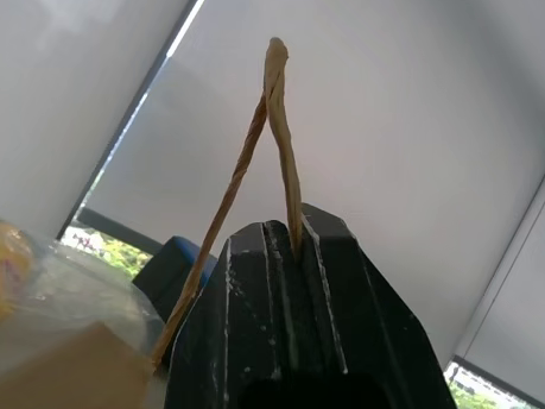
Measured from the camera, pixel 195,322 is 6.5 cm away.
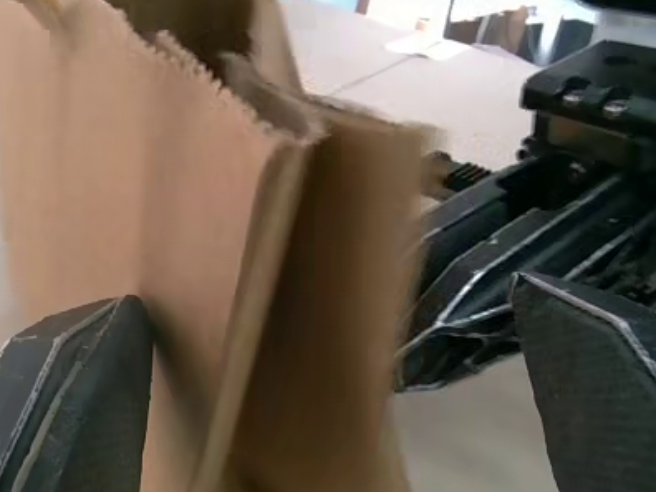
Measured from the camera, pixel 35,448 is 5.7 cm away.
